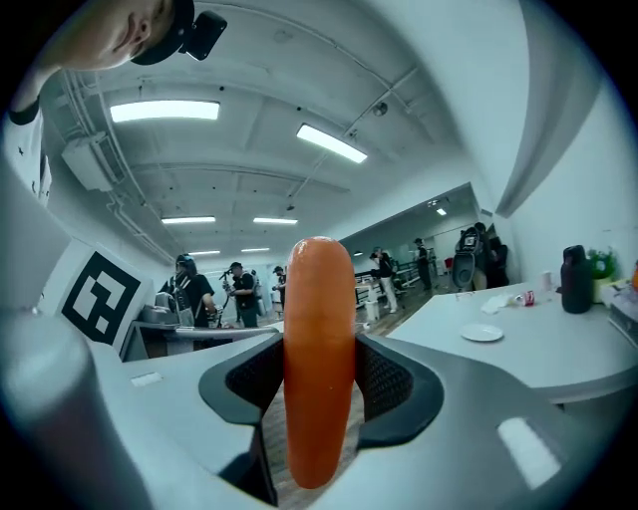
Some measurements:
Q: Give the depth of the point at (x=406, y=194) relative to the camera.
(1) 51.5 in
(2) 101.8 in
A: 2
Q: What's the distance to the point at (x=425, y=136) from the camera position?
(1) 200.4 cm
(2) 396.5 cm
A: 1
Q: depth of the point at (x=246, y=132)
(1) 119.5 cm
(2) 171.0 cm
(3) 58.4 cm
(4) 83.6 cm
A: 2
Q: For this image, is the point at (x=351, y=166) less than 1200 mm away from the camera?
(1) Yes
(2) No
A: 2
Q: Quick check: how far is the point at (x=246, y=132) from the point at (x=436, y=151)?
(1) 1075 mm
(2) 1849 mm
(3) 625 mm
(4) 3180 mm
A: 4
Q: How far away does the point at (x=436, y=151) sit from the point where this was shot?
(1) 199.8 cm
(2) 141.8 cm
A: 1
